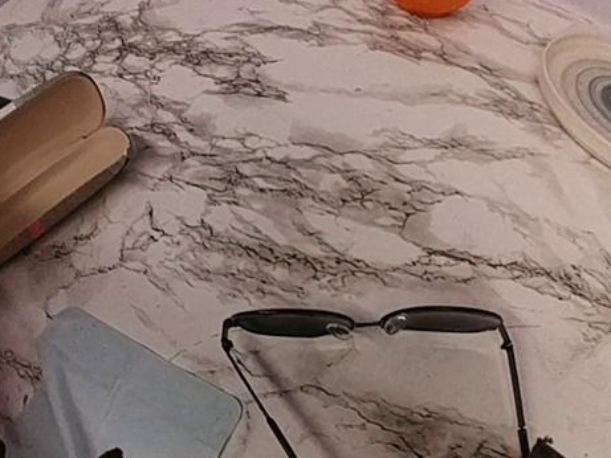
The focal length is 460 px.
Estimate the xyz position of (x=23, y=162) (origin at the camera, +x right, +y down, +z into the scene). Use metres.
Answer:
(-0.209, -0.051, 0.293)

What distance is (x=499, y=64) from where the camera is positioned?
373mm

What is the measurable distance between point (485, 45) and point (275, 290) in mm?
310

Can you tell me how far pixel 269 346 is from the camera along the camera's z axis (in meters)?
0.241

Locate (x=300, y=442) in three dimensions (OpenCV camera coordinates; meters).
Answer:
(-0.003, 0.107, 0.212)

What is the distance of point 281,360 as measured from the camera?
0.777 ft

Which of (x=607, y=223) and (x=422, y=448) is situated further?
(x=607, y=223)

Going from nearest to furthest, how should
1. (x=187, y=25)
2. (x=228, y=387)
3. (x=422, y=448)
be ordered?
1. (x=422, y=448)
2. (x=228, y=387)
3. (x=187, y=25)

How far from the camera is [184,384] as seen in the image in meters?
0.231

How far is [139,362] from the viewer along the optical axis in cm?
23.9

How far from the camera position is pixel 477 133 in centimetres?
32.3

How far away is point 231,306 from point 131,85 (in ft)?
0.788

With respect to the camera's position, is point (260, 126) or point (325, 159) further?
point (260, 126)

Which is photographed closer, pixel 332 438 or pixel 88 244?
pixel 332 438

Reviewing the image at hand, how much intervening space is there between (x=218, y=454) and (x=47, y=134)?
24.9 cm

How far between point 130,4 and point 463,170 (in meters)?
0.423

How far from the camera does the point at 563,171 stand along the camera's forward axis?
0.301 metres

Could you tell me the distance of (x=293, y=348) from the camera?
0.788 feet

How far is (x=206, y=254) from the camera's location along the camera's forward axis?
27.6 cm

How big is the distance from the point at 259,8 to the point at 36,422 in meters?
0.418

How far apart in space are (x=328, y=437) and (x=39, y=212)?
231mm

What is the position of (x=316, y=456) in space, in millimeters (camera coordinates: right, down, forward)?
(5, 112, 207)

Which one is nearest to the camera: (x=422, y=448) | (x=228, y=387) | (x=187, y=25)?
(x=422, y=448)
